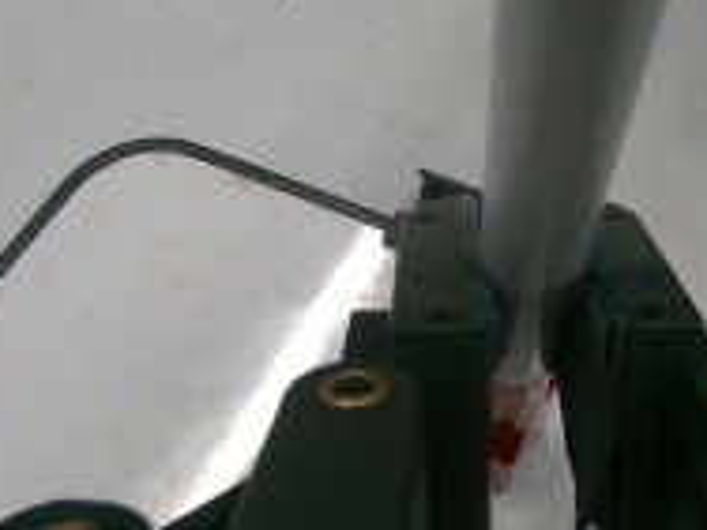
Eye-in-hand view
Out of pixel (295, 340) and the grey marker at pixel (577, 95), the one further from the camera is pixel (295, 340).
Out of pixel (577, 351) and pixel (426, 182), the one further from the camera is pixel (426, 182).
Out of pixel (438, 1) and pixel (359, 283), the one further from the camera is pixel (438, 1).
